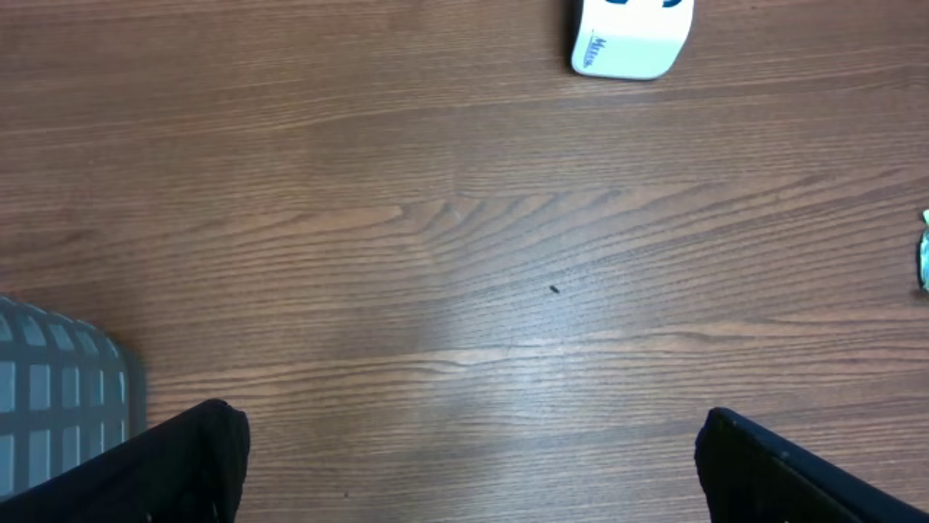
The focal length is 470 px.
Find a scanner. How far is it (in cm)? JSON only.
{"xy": [629, 35], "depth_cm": 38.3}
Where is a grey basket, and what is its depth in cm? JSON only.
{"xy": [58, 385], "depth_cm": 24.8}
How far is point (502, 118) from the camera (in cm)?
41.8
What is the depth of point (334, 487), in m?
0.34
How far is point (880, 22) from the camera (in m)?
0.46
